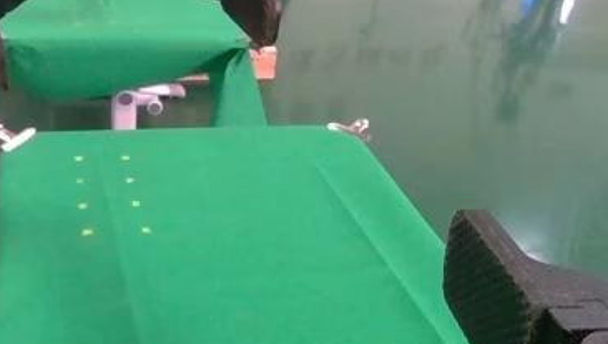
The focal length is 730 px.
The surface at (583, 72) sits 2.87m from the camera.
In this image, the depth of the surface at (90, 137) is roughly 1.08m.
In camera coordinates, the surface at (221, 250) has a depth of 0.88m.
Between the surface at (382, 82) and the surface at (284, 200), the one that lies farther from the camera is the surface at (382, 82).
The camera is separated from the surface at (394, 72) by 2.76m.
The vector from the surface at (90, 137) to the surface at (221, 250) has a length of 0.34m.
A straight line from the surface at (284, 200) to the surface at (394, 72) would be 1.85m long.
